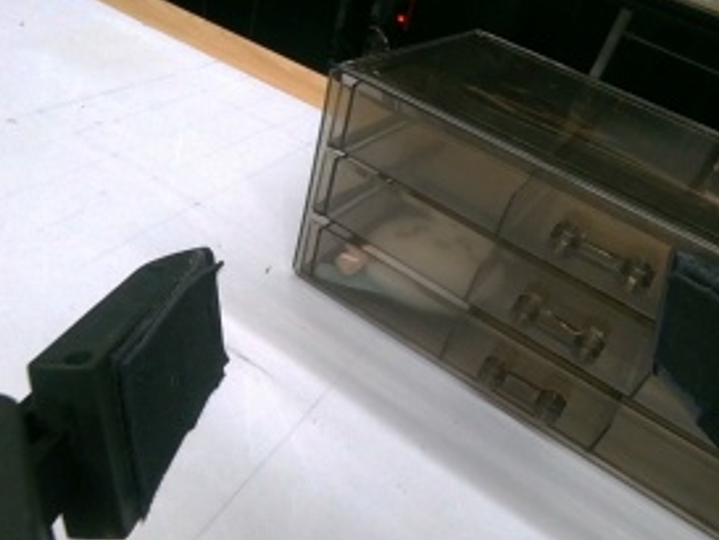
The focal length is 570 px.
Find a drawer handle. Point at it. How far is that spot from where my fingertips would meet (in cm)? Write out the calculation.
Where the fingertips would meet: at (436, 307), depth ≈ 11.2 cm
Drawer handle: at (583, 335), depth ≈ 20.5 cm
Forward = object depth - fingertip depth = 20.5 - 11.2 = 9.3 cm
Right of the fingertips ≈ 6.1 cm
Down from the fingertips ≈ 1.7 cm
Distance = sqrt(forward^2 + right^2 + down^2) = sqrt(9.3^2 + 6.1^2 + 1.7^2) = 11.3 cm
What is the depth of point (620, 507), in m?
0.218
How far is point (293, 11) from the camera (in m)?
1.576
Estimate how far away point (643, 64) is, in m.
1.382
